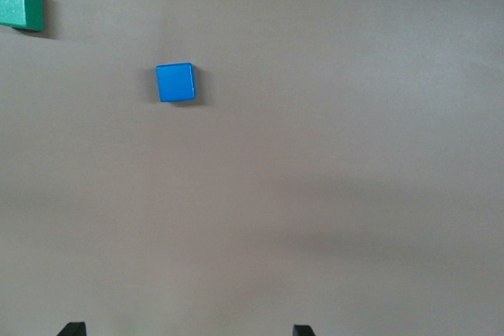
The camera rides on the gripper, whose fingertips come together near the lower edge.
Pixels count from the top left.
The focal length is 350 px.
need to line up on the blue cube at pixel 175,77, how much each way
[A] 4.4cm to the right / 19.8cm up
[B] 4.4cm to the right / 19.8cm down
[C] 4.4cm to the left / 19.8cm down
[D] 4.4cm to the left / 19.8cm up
[D] 4.4cm to the left / 19.8cm up
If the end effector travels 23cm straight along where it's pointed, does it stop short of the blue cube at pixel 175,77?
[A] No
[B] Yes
[B] Yes
